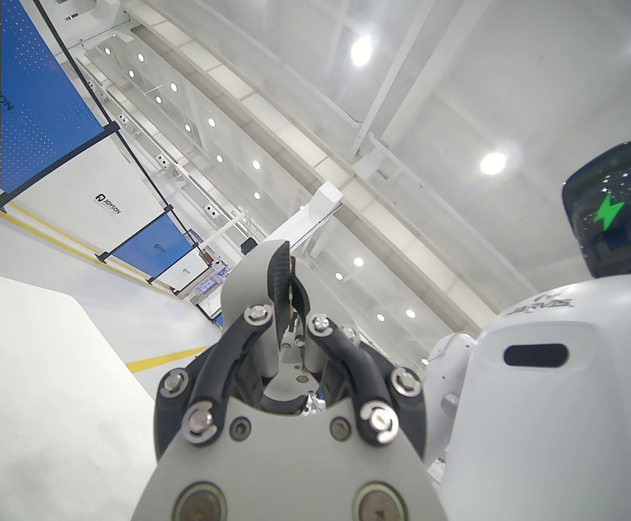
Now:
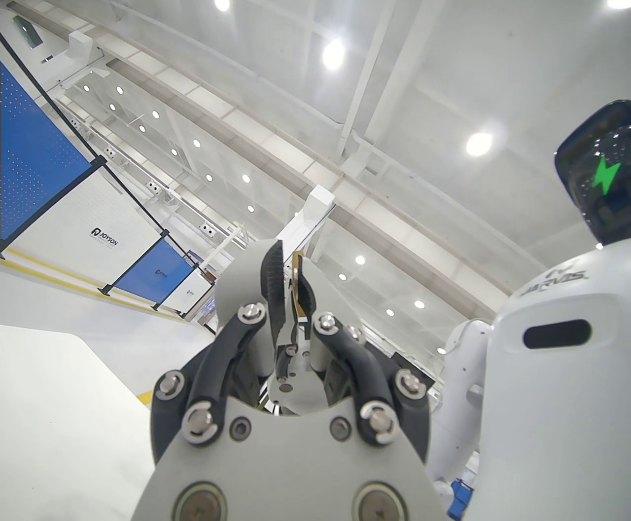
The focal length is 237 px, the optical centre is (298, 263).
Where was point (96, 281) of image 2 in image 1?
[95, 247]
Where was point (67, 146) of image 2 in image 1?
[82, 107]
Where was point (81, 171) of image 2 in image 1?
[92, 135]
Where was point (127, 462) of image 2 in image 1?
[110, 424]
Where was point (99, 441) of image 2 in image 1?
[85, 401]
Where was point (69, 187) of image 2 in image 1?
[79, 149]
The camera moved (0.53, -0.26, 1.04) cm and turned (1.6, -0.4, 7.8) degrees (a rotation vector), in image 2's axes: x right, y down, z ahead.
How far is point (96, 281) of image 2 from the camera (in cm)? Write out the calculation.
Match in image 1: (95, 247)
Lens distortion: too large to triangulate
Depth ≈ 256.1 cm
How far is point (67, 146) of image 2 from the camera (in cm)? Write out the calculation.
Match in image 1: (82, 107)
Lens distortion: too large to triangulate
Depth ≈ 161.5 cm
